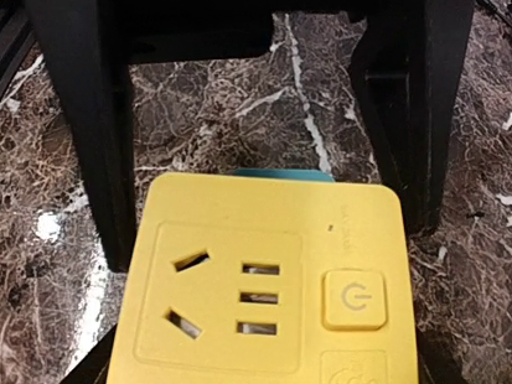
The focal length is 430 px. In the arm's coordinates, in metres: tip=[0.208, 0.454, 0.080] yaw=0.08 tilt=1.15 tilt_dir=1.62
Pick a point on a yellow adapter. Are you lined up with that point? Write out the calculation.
Yellow adapter: pixel (268, 307)
Where the gripper would land if lowered straight down: (262, 345)
Offset right in the image ≈ 0.000 m
Offset up in the image ≈ 0.004 m
Image right, in the arm's axes = (cos(yaw), sin(yaw)) = (cos(0.08), sin(0.08)) = (0.997, 0.080)
Image up, in the arm's axes = (-sin(yaw), cos(yaw)) = (-0.080, 0.997)
Move = offset right × image right + offset up × image up = 0.000 × (0.997, 0.080) + 0.004 × (-0.080, 0.997) = (0.000, 0.004) m
Target = tip + move = (0.208, 0.454) + (0.000, 0.004) = (0.208, 0.458) m
Distance to move = √(0.000² + 0.004²) = 0.004 m
Lined up (within 0.02 m)? 0.004 < 0.02, so yes
